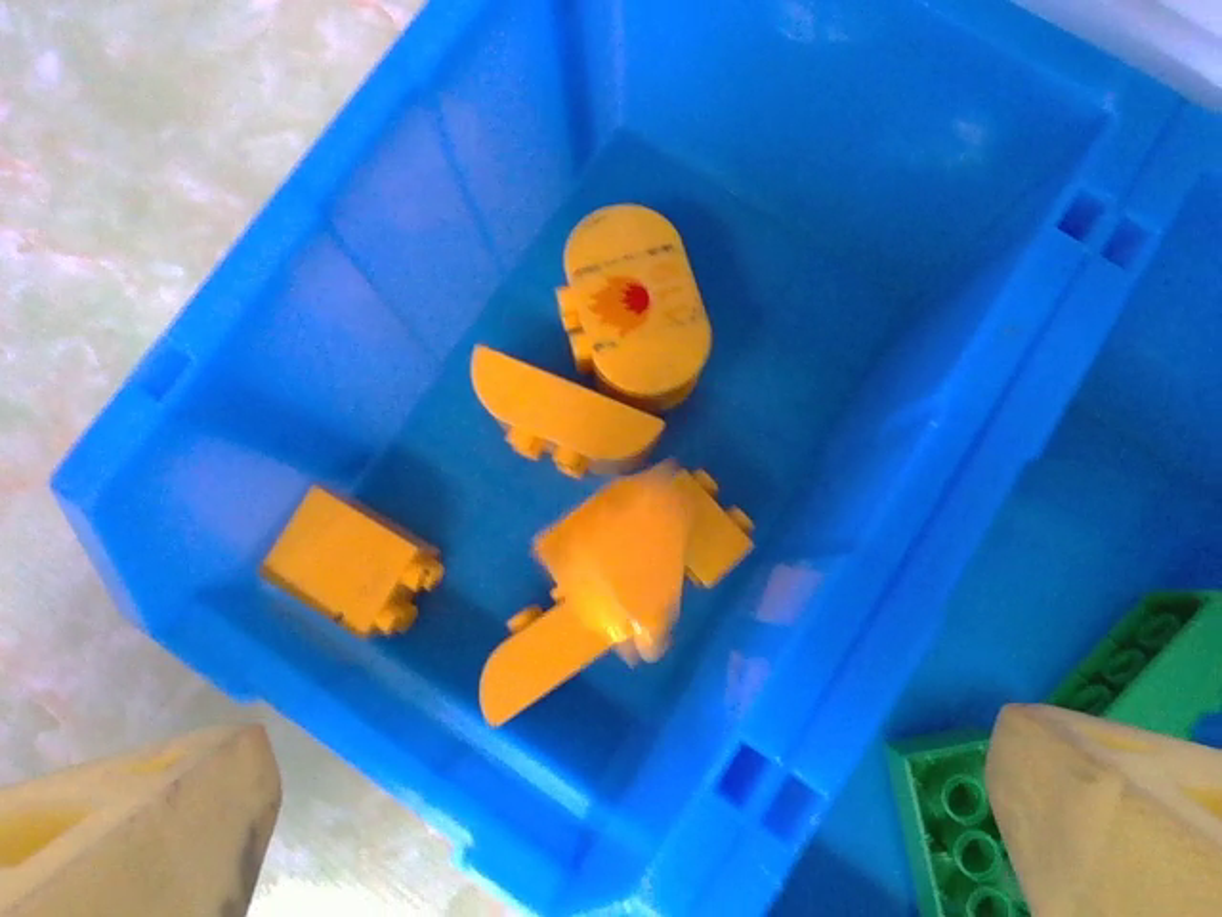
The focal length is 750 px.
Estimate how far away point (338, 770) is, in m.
0.246
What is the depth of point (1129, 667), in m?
0.232
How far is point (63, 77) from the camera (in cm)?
28.7
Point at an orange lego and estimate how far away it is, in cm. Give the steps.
Location: (634, 316)
Endpoints: (565, 330), (698, 288)
Apparent size = √((698 - 565)² + (330 - 288)²) = 139 px
True size ≈ 4.5 cm
Distance = focal length · true size / apparent size = 750 · 4.5 / 139 = 24.3 cm
